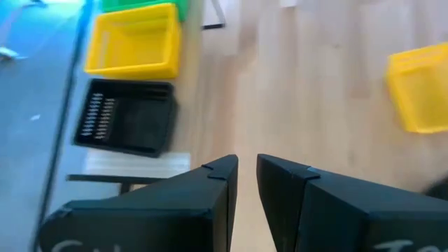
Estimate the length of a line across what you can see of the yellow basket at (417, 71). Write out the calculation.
True span ≈ 15.6 cm
Opposite edges: (417, 49), (417, 131)
Span in the image = 131 − 49 = 82 px
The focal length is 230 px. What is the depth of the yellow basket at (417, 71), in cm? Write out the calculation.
Depth = focal length × true span ÷ span in the image = 230 × 15.6 ÷ 82 = 43.8 cm
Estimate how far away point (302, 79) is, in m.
0.514
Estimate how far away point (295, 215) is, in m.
0.064
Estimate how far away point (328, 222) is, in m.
0.049
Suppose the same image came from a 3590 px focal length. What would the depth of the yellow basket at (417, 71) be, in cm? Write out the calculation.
Depth = focal length × true span ÷ span in the image = 3590 × 15.6 ÷ 82 = 683.0 cm
